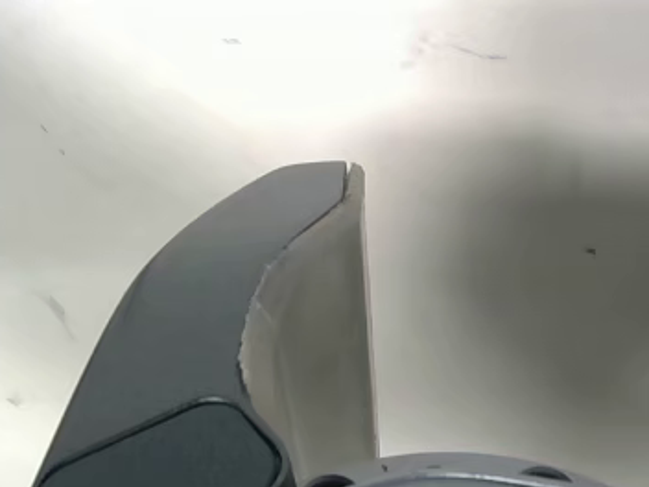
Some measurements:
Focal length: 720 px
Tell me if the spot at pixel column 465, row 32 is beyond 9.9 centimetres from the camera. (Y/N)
Y.
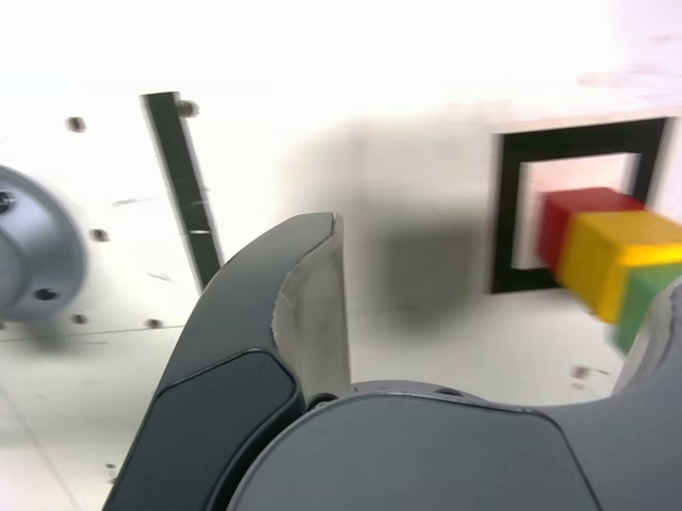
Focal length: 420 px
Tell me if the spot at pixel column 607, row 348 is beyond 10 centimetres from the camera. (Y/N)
Y.
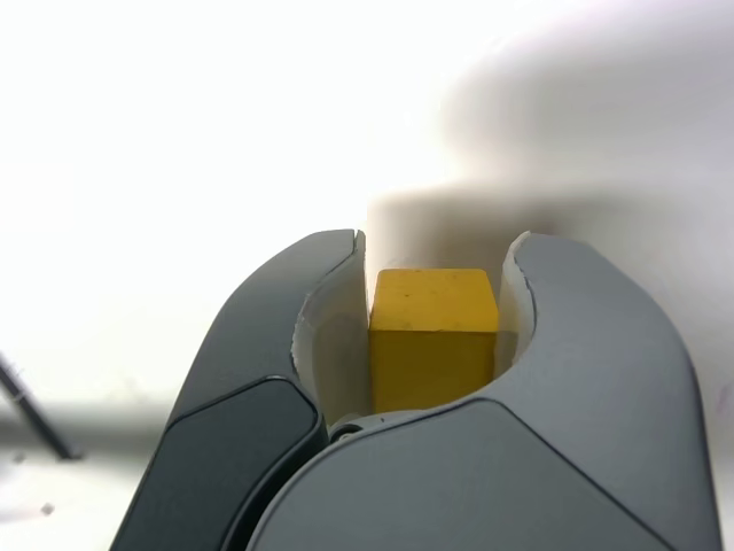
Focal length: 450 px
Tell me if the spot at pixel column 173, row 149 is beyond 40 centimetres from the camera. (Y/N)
N.
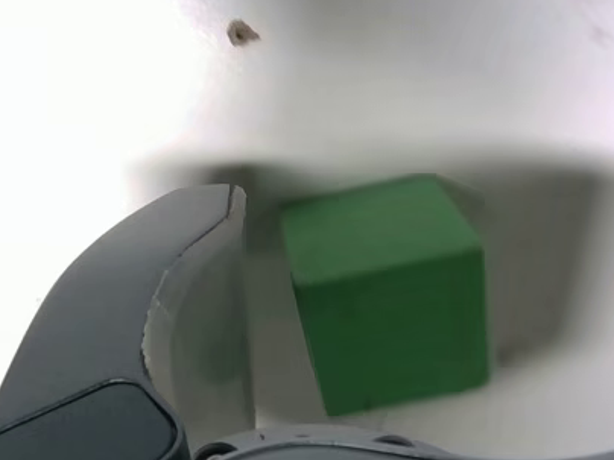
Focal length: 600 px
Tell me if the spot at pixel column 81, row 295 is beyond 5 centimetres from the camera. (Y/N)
Y.
